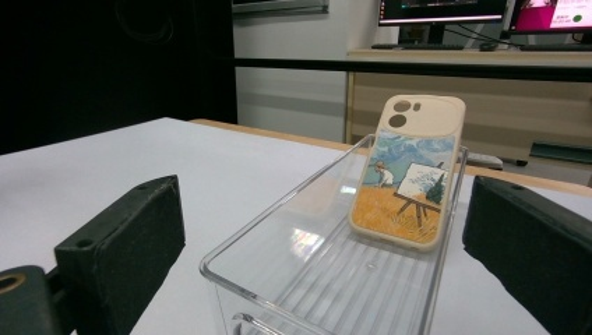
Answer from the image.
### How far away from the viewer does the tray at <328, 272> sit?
About 23.5 cm.

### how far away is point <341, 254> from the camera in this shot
About 25.6 cm.

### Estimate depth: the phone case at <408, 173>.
About 28.3 cm.

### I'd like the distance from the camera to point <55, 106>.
About 119.8 cm.

